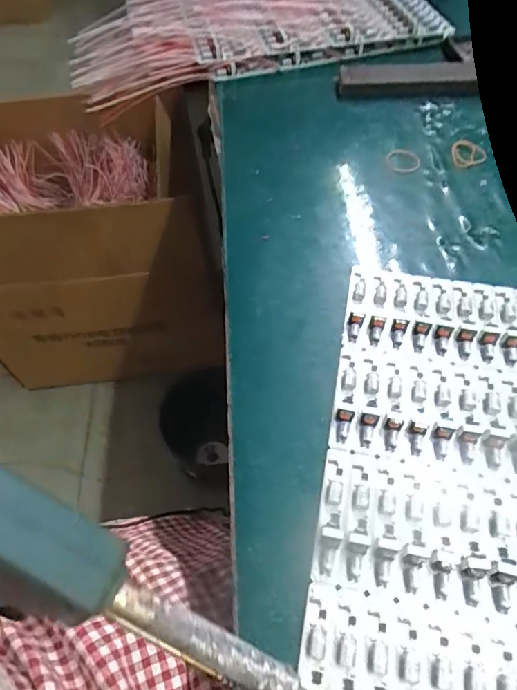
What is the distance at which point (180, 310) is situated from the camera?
38.34 inches

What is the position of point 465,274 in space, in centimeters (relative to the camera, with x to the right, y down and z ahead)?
(15.6, -5.3, 36.5)

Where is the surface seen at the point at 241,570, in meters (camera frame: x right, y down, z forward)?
(-0.009, 0.123, 0.265)

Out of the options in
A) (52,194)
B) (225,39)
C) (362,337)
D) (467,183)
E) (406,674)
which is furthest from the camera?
(52,194)

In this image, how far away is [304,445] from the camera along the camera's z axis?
0.300 m

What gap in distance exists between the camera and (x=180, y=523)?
0.491 metres

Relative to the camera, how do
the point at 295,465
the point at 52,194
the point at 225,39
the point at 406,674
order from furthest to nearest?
the point at 52,194 → the point at 225,39 → the point at 295,465 → the point at 406,674

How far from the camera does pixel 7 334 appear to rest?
995 mm

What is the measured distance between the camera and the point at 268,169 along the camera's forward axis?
44.1 centimetres

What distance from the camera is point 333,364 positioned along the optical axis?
1.073ft

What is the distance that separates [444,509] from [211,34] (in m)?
0.661

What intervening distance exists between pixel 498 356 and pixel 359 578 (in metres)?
0.171

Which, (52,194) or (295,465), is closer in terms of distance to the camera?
(295,465)

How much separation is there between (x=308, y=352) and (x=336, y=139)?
24.1 centimetres

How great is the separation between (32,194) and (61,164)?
0.342 feet

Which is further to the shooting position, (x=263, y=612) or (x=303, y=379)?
(x=303, y=379)

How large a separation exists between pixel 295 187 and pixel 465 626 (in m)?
0.337

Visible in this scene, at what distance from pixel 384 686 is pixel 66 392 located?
105.6cm

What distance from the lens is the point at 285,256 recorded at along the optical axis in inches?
15.00

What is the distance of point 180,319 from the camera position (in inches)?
39.46

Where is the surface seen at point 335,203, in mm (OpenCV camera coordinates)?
(65, -119, 408)

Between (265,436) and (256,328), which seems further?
(256,328)

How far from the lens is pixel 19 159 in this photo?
96.8 cm
